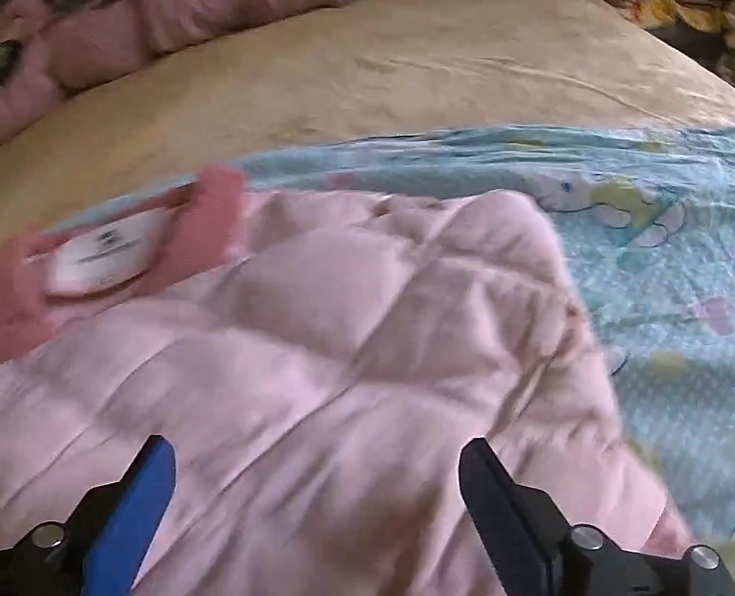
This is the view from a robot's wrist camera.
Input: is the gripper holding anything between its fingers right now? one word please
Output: nothing
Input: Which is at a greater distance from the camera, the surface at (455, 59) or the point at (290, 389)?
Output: The surface at (455, 59).
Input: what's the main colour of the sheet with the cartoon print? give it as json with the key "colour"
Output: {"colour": "blue"}
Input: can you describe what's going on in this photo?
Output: a quilted garment is laid out flat on a patterned sheet, with a white label showing inside its neckline. two gripper fingers reach in from the bottom edge of the photo. behind the sheet there's a plain tan surface, with more fabric along the top edge.
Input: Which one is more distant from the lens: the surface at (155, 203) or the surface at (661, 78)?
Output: The surface at (661, 78).
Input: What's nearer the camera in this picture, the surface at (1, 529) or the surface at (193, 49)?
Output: The surface at (1, 529).
